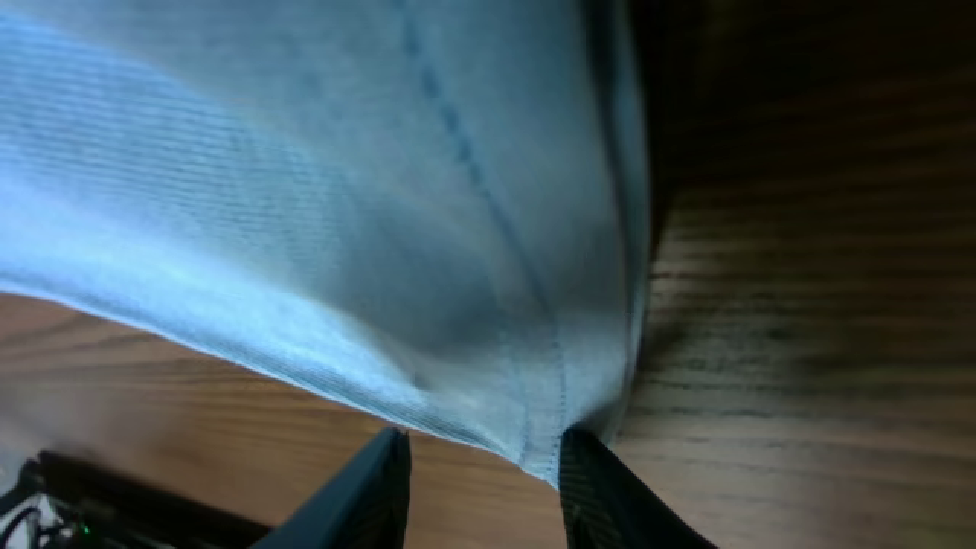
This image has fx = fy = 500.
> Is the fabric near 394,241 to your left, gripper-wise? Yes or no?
yes
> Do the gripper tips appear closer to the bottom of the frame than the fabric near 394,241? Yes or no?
Yes.
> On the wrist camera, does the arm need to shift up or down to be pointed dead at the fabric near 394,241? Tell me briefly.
Nudge it up.
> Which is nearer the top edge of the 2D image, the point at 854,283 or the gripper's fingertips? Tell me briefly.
The point at 854,283 is nearer the top of the 2D image than the gripper's fingertips.
